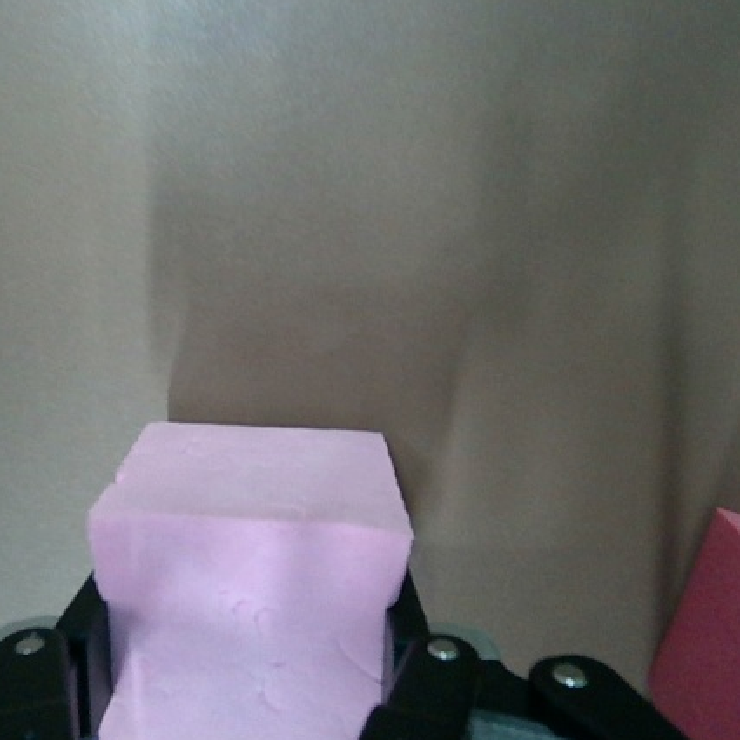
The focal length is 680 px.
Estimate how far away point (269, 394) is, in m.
0.191
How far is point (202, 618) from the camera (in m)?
0.130
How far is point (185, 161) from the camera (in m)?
0.179
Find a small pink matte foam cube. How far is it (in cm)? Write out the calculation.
Position in the image: (249, 545)
Edges: (101, 592), (396, 592)
Span in pixels = 396 − 101 = 295 px
True span ≈ 5.8 cm
Distance = focal length × true span ÷ span in pixels = 680 × 5.8 ÷ 295 = 13.4 cm
